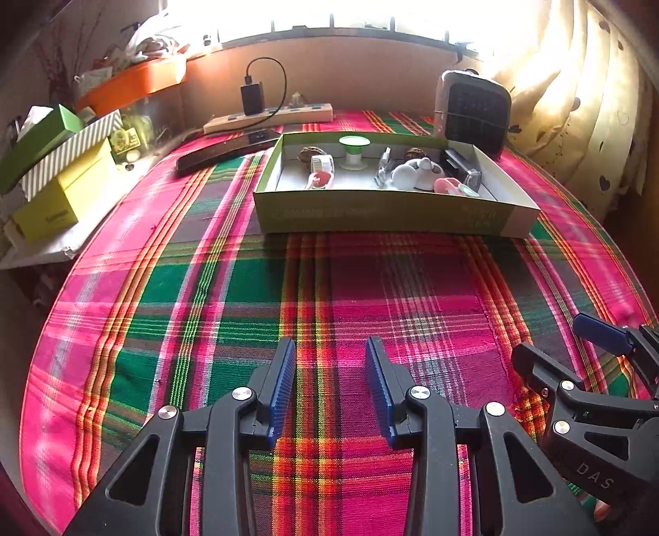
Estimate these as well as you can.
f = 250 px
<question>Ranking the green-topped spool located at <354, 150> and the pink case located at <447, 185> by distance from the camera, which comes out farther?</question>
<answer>the green-topped spool</answer>
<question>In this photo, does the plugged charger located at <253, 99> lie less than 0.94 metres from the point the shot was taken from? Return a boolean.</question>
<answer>true</answer>
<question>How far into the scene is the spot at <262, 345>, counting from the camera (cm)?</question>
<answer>13.1 centimetres</answer>
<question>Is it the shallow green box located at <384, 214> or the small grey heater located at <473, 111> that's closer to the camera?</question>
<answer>the shallow green box</answer>
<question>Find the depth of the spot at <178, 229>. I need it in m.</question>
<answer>0.202 metres</answer>
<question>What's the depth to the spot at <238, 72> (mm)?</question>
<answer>429 millimetres</answer>
